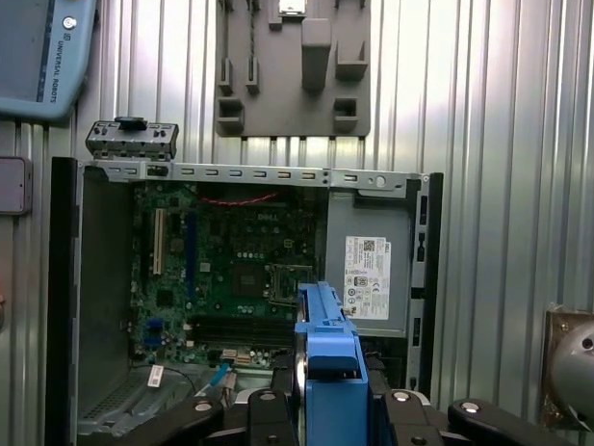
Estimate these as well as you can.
[INFO] the spot at (527, 27) distance from viewpoint: 50.7 centimetres
[INFO] the motherboard seen at (232, 264) depth from viewpoint: 49.7 centimetres
[INFO] estimated depth of the power-supply box seen at (370, 279): 35.4 centimetres
[INFO] the teach pendant seen at (34, 51) distance from lens: 49.2 centimetres
[INFO] distance from camera to the spot at (397, 15): 51.2 centimetres
